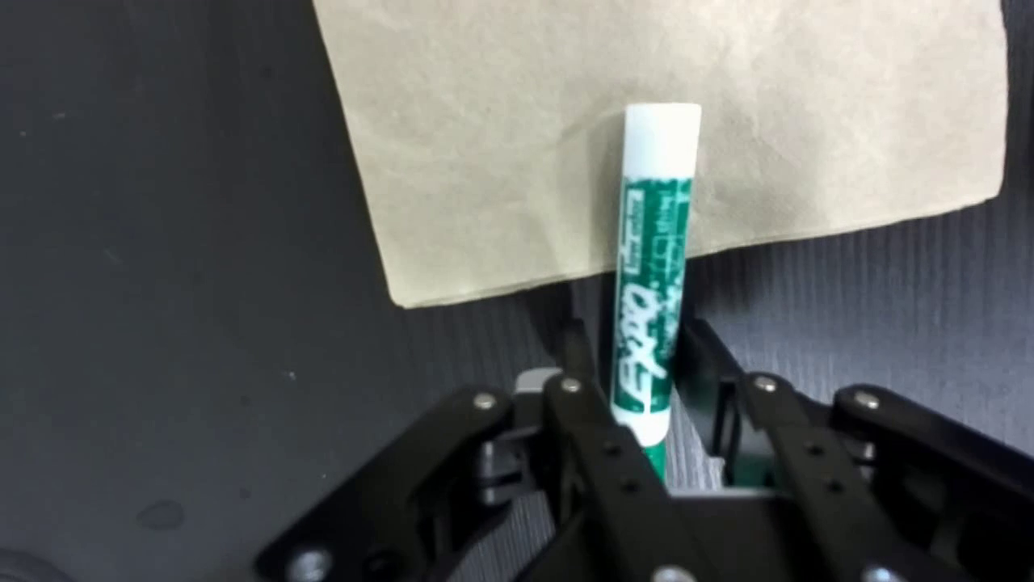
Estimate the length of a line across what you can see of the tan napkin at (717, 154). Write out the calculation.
Actual size: about 16.5 cm
Edge pixels: (355, 154), (1003, 154)
Size in pixels = 1003 - 355 = 648 px
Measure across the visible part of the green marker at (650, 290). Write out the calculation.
Actual size: about 1.7 cm
Edge pixels: (615, 287), (682, 294)
Size in pixels = sqrt((682 - 615)^2 + (294 - 287)^2) = 67 px
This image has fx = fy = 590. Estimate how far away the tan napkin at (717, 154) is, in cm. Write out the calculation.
Distance = focal length * actual size / size in pixels = 590 * 16.5 / 648 = 15.0 cm
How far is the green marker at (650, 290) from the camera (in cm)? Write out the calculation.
Distance = focal length * actual size / size in pixels = 590 * 1.7 / 67 = 15.0 cm
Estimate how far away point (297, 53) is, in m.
0.16
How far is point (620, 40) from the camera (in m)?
0.15
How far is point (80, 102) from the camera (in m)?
0.17
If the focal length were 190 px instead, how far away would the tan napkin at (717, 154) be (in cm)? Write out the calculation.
Distance = focal length * actual size / size in pixels = 190 * 16.5 / 648 = 4.8 cm
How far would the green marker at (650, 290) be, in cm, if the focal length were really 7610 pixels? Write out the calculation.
Distance = focal length * actual size / size in pixels = 7610 * 1.7 / 67 = 193.1 cm
